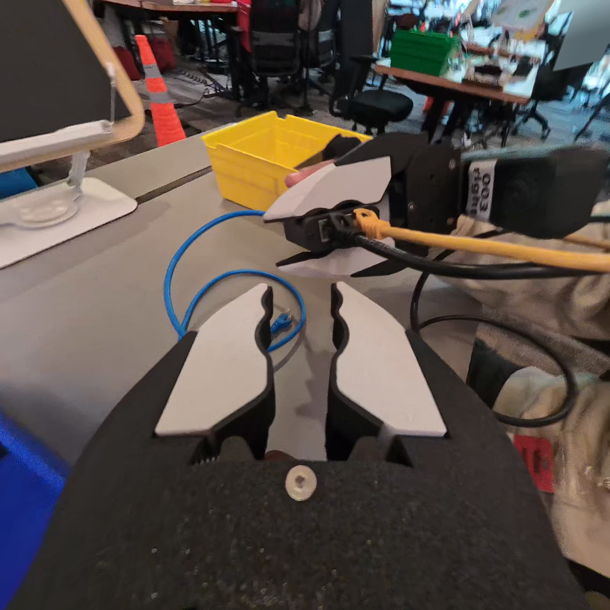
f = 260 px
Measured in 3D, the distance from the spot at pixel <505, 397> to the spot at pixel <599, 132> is 5627 millimeters.
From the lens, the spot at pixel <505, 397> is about 350 millimeters away.
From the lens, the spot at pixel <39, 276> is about 338 millimeters away.
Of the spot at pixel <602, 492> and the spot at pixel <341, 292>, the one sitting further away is the spot at pixel <602, 492>.
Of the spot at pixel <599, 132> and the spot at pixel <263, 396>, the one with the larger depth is the spot at pixel <599, 132>.
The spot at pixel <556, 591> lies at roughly 40 millimeters from the camera.
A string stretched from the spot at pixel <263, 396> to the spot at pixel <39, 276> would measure 437 millimeters.
